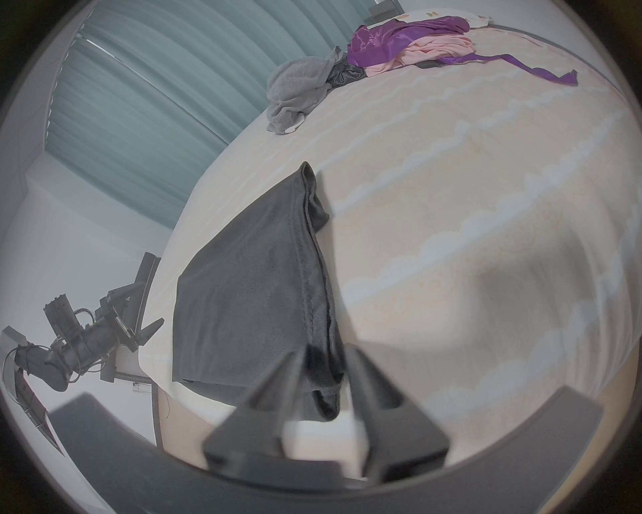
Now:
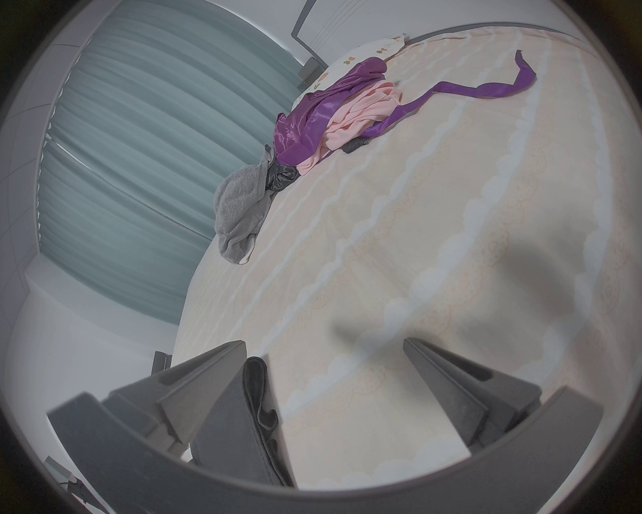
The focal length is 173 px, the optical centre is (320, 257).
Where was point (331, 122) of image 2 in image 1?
[413, 44]
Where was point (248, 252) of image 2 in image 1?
[297, 123]
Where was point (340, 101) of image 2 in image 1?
[425, 33]
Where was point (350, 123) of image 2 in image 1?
[430, 49]
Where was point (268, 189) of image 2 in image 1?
[328, 82]
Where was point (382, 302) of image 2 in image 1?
[454, 126]
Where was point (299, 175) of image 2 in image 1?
[366, 76]
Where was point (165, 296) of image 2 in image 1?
[166, 197]
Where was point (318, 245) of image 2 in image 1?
[392, 105]
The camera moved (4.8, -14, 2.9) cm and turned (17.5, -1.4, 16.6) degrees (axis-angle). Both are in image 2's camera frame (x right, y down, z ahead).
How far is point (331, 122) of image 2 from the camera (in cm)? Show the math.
Match in image 1: (413, 44)
Lens distortion: too large to triangulate
Estimated depth ≈ 23.8 cm
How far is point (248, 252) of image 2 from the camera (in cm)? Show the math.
Match in image 1: (297, 123)
Lens distortion: too large to triangulate
Estimated depth ≈ 34.7 cm
